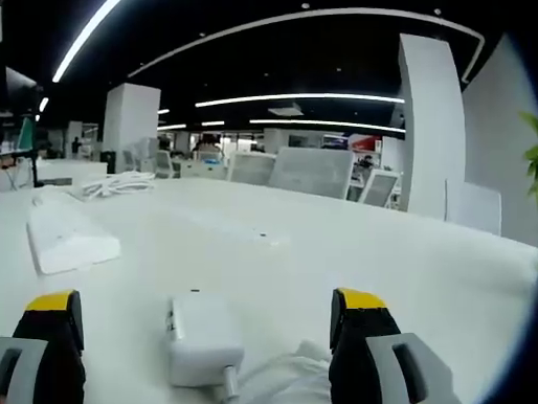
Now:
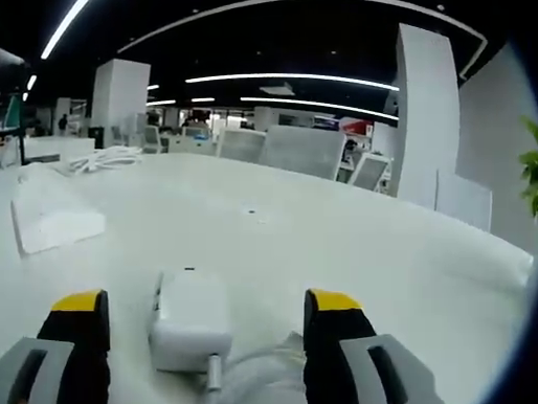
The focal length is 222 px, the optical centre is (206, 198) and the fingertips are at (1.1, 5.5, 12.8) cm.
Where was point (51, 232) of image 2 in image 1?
[68, 255]
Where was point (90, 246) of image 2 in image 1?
[106, 269]
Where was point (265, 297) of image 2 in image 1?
[276, 315]
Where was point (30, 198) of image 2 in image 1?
[45, 220]
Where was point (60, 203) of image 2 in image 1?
[75, 226]
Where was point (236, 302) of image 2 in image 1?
[248, 323]
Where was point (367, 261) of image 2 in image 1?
[377, 276]
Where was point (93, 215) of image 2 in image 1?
[108, 239]
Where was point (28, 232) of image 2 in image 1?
[46, 254]
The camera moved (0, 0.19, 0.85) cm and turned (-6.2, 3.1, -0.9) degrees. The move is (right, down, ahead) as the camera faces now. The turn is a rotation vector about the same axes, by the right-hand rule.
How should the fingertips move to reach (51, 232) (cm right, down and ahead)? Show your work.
Same point in image 1: (68, 255)
Lens distortion: too large to triangulate
Estimated depth ≈ 17.0 cm
Right of the camera ≈ -14.5 cm
Down from the camera ≈ 3.3 cm
From the fingertips = (right, down, depth) - fingertips = (-14.5, 3.3, 17.0) - (1.1, 5.5, 12.8) = (-15.6, -2.2, 4.2) cm
Would the fingertips close on that exact spot? no
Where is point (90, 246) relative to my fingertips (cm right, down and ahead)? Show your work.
Same point in image 1: (106, 269)
Lens distortion: too large to triangulate
Estimated depth ≈ 19.5 cm
Right of the camera ≈ -11.5 cm
Down from the camera ≈ 4.8 cm
From the fingertips = (right, down, depth) - fingertips = (-11.5, 4.8, 19.5) - (1.1, 5.5, 12.8) = (-12.6, -0.7, 6.7) cm
Would the fingertips close on that exact spot? no
